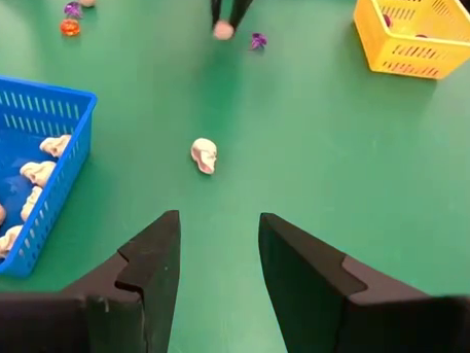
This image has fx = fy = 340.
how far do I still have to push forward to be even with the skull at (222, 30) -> 34.0 cm
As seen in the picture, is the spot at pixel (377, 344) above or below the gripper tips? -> below
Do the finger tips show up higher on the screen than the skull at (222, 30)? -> no
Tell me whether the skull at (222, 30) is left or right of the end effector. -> right
